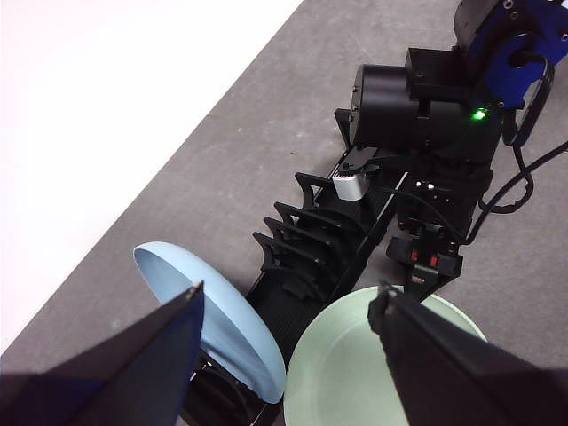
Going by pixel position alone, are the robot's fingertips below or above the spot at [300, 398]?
above
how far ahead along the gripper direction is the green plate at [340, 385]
~20.9 cm
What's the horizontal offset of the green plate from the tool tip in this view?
5.0 cm right
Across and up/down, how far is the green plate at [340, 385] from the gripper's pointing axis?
5.0 cm right / 23.6 cm down
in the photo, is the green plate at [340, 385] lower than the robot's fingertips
yes
